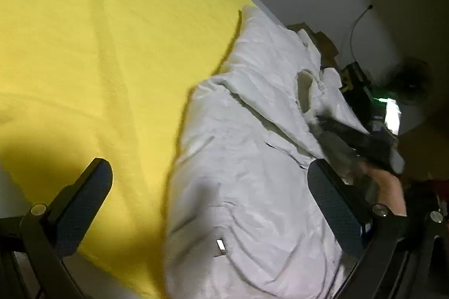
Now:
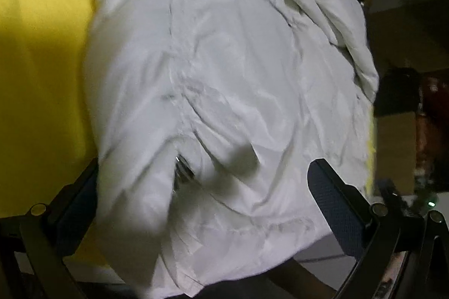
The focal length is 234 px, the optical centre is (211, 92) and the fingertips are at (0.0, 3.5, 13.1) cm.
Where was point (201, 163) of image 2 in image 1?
[233, 246]
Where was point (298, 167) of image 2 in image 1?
[302, 265]
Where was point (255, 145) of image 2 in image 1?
[270, 243]
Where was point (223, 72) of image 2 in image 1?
[251, 197]
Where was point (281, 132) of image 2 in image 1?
[289, 238]
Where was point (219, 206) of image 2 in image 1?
[241, 277]
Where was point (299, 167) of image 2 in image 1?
[303, 264]
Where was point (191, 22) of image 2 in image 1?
[234, 166]
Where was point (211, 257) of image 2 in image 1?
out of view
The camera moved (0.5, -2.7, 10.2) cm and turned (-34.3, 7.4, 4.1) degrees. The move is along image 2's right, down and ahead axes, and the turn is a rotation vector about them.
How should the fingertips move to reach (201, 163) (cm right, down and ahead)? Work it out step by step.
In image 1: (233, 246)
Lens distortion: too large to triangulate
Depth: about 12.9 cm
Right of the camera = (x - centre x) * depth / focal length = (201 - 211) * 12.9 / 234 = -0.6 cm
Down from the camera = (y - centre y) * depth / focal length = (163 - 92) * 12.9 / 234 = 3.9 cm
Offset = (right, down, depth) - fingertips = (-0.6, 3.9, 12.9) - (0.0, 3.5, 13.1) = (-0.6, 0.4, -0.2) cm
Between the fingers? yes
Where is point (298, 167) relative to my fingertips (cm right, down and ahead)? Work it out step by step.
In image 1: (302, 265)
Lens distortion: too large to triangulate
Depth: about 19.5 cm
Right of the camera: about 7.9 cm
Down from the camera: about 6.8 cm
Offset = (right, down, depth) - fingertips = (7.9, 6.8, 19.5) - (0.0, 3.5, 13.1) = (7.9, 3.3, 6.4) cm
Between the fingers? no
